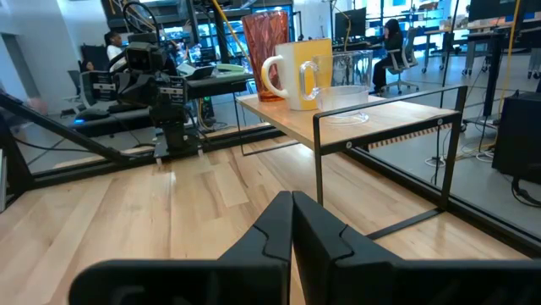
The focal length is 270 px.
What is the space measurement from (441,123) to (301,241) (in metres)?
0.338

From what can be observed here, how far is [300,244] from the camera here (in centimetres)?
8.7

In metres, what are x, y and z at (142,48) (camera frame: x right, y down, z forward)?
(-0.246, -0.206, 0.527)

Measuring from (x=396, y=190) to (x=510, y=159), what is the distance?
5.479 ft

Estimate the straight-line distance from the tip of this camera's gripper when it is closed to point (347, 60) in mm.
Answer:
285

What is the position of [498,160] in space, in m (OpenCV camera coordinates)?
(1.415, 0.034, 1.673)

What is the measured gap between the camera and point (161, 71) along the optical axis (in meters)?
0.569

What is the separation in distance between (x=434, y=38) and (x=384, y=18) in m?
0.677

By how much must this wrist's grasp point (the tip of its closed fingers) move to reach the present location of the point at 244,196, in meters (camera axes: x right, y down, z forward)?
(-0.056, 0.059, 0.396)

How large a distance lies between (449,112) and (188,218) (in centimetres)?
41.8

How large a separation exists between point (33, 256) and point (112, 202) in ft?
0.488

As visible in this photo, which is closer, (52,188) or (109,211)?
(109,211)

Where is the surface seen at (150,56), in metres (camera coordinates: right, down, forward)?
(-0.233, -0.192, 0.532)

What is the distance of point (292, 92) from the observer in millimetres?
431

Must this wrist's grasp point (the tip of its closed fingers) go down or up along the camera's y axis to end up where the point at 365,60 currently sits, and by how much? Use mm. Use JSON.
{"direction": "up", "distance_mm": 138}

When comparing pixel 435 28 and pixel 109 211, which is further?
pixel 435 28

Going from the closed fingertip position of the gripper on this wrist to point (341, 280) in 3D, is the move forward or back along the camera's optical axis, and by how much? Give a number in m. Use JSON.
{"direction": "back", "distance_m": 0.054}

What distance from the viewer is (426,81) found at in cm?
306.9

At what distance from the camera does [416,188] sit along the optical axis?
1.487 feet

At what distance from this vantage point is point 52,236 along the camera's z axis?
0.452 m

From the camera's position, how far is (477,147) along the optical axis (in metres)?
2.031

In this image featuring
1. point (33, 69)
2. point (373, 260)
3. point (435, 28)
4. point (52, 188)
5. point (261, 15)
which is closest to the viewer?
point (373, 260)

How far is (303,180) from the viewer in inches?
21.40

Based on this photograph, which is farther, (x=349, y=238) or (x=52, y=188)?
(x=52, y=188)

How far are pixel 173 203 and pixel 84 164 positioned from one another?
372 mm

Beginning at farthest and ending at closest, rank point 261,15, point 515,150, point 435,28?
point 435,28
point 515,150
point 261,15

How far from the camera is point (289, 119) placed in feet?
1.305
